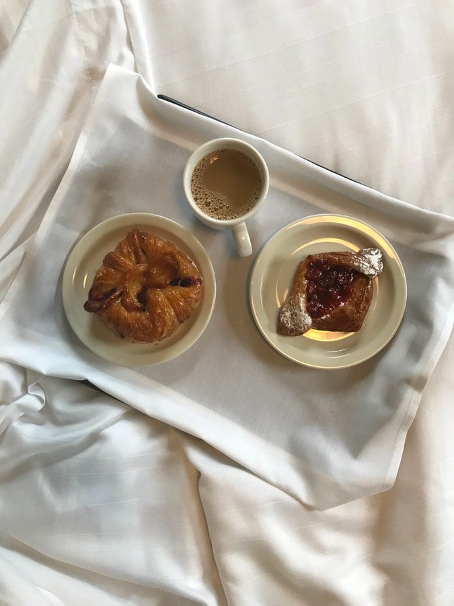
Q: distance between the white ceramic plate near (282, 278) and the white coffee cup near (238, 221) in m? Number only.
0.089
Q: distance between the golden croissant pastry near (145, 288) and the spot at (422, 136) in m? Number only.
0.344
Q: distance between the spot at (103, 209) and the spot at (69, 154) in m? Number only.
0.072
